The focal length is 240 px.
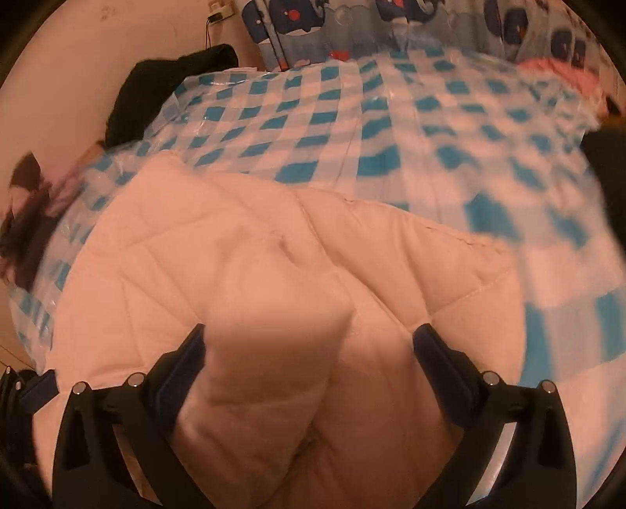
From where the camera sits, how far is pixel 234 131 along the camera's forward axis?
1.664 ft

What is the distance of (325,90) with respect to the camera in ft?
1.64

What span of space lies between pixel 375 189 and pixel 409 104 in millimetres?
281

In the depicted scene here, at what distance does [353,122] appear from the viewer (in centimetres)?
39.2

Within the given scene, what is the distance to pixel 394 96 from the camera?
38.8 cm

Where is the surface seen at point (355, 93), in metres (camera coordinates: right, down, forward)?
(0.097, -0.390, 0.452)

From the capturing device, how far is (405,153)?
0.854 feet

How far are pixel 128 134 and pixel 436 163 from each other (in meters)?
0.93

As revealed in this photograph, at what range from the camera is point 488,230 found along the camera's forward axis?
0.535 feet

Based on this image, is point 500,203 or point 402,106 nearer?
point 500,203

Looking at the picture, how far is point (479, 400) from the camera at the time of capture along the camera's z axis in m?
0.06

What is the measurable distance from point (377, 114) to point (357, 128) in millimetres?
55

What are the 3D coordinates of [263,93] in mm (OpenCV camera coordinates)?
(-143, -489, 563)

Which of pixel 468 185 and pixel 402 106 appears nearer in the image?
pixel 468 185

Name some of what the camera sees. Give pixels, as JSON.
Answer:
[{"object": "coat", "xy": [274, 313]}]

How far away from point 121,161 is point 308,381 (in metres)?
0.78

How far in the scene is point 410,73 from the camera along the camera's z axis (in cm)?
42.2

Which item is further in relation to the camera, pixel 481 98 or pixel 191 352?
pixel 481 98
